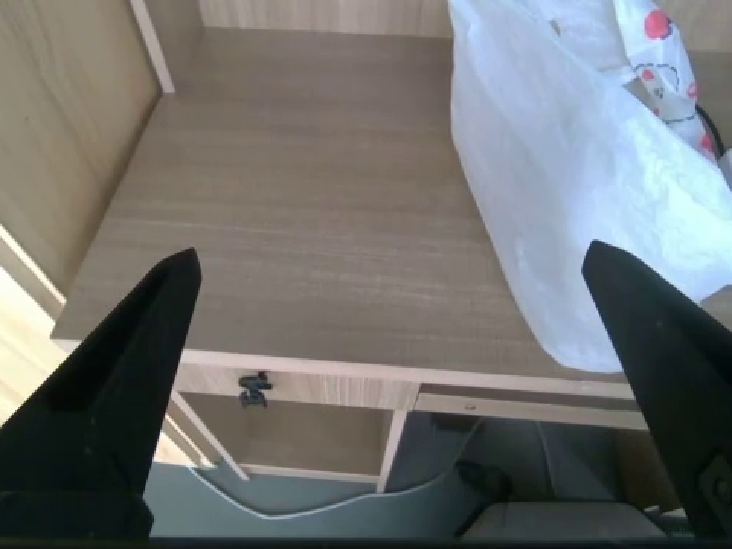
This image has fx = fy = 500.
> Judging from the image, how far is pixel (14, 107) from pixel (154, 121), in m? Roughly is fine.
0.19
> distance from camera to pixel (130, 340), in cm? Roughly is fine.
9
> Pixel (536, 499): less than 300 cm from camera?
Yes
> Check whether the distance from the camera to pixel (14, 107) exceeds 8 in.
Yes
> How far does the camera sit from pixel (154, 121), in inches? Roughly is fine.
22
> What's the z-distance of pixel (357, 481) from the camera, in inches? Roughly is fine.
39
